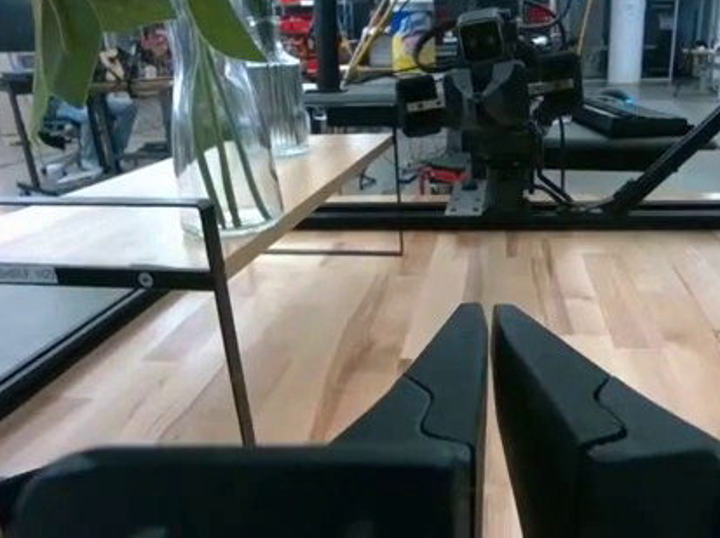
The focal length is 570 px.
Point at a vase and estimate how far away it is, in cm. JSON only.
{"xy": [220, 129], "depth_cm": 30.5}
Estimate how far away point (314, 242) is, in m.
0.71
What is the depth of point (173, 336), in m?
0.49
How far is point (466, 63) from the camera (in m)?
0.58
